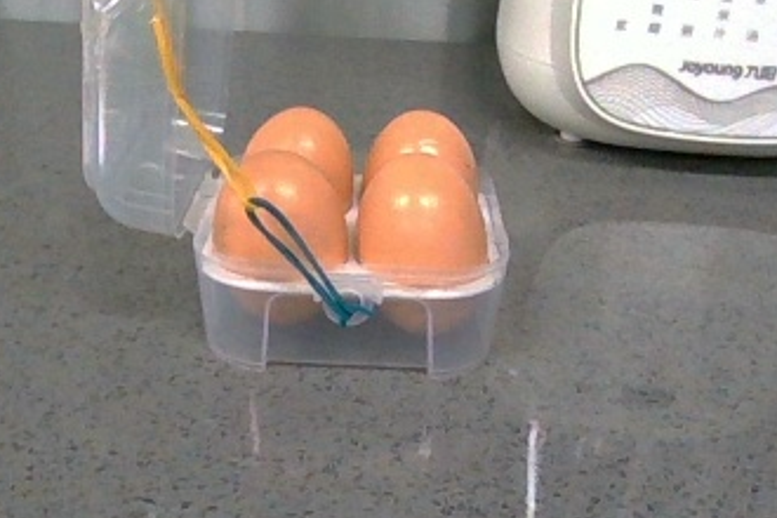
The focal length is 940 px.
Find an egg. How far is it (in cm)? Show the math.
Pixel: (304, 133)
Edges: (264, 123), (352, 168)
Apparent size = sqrt((352 - 264)^2 + (168 - 123)^2) = 99 px
Actual size: about 3.3 cm
Depth = focal length * actual size / apparent size = 940 * 3.3 / 99 = 31.3 cm
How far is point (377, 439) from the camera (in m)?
0.27
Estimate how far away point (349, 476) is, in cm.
25.8
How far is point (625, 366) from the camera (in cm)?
31.6
